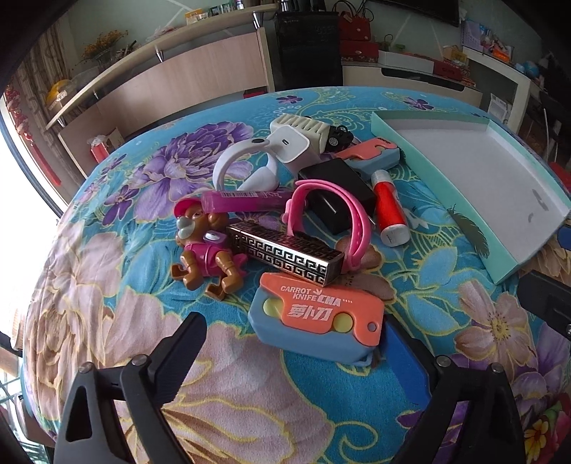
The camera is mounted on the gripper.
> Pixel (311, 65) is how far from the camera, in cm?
approx. 88.1 cm
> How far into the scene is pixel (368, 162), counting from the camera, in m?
approx. 0.178 m
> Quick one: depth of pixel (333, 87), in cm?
approx. 33.9 cm
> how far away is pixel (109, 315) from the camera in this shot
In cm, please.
approx. 13.6 cm
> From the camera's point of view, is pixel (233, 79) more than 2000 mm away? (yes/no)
no
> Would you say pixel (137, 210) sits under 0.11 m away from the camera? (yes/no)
no
